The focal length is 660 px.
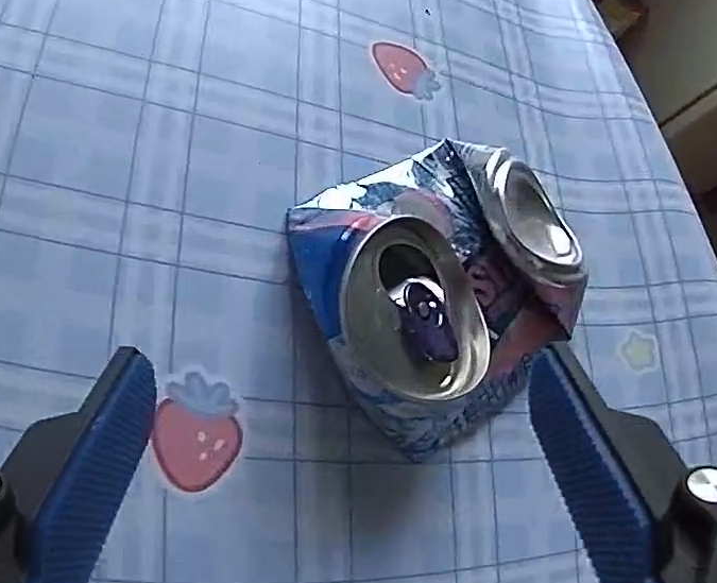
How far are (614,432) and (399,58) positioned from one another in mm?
196

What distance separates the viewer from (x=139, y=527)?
14.9cm

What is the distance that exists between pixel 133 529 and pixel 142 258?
0.238 ft

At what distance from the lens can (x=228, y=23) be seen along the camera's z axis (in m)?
0.212

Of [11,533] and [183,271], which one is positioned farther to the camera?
[183,271]

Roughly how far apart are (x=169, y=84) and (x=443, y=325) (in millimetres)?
112

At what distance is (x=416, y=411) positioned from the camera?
0.167 m

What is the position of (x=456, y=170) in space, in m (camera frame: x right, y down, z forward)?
(0.035, -0.043, 0.230)

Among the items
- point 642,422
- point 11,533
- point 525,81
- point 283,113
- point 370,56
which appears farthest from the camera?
point 525,81

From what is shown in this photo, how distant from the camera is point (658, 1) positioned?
1397mm

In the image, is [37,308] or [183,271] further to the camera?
[183,271]

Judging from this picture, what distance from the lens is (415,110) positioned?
0.242 m

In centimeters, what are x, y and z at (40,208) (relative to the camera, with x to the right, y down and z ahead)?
(-8.5, -2.0, 16.1)

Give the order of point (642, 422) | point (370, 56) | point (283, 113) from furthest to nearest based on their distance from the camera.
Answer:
point (370, 56)
point (283, 113)
point (642, 422)

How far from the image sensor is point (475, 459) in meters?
0.203

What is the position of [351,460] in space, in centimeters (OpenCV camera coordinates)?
(-0.2, 4.8, 18.3)

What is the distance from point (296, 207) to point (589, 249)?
0.132m

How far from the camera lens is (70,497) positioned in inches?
3.11

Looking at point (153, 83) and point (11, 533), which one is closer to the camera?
point (11, 533)

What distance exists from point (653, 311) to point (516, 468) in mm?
96

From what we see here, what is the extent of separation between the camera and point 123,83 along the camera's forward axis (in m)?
0.185

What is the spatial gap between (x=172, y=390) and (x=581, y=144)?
0.693 feet

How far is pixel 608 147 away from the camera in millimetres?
284
